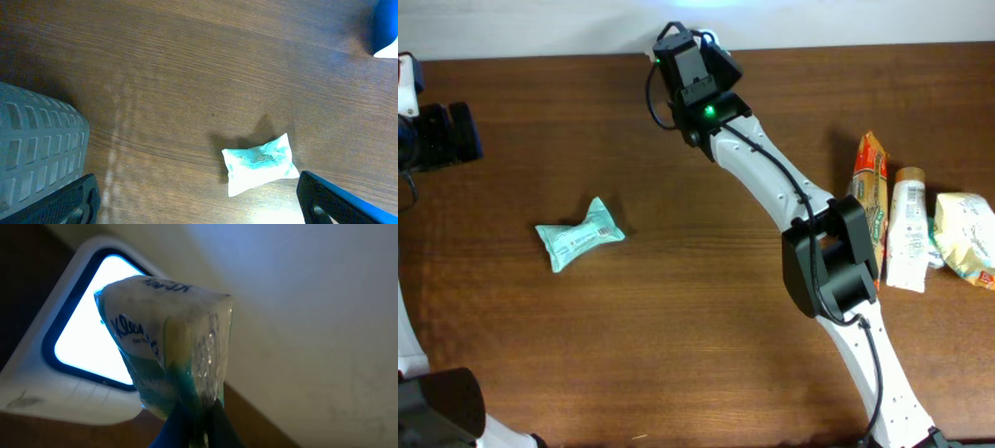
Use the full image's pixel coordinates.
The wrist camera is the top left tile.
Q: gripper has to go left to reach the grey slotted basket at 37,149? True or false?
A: true
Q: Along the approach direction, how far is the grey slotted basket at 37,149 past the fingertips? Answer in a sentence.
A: Only counting the approach direction, the grey slotted basket at 37,149 is forward of the fingertip plane by 10.5cm.
